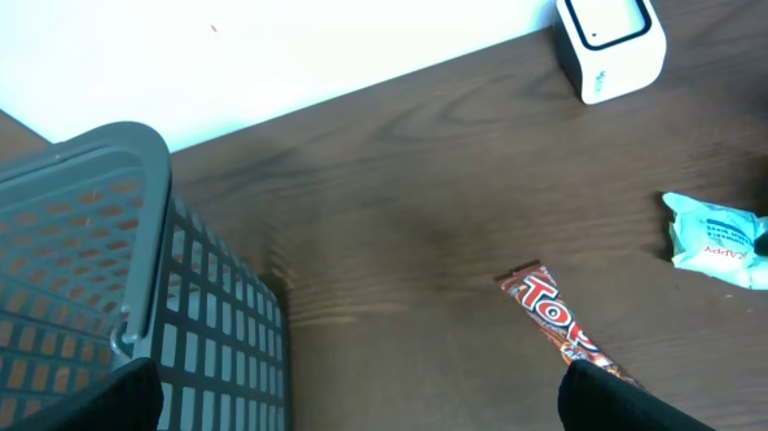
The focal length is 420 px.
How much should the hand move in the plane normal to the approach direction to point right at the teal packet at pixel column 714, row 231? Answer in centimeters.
right 32.9 cm; down 9.4 cm

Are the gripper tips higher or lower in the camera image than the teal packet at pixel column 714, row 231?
lower

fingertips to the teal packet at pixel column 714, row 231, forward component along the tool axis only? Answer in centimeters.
27.5 cm

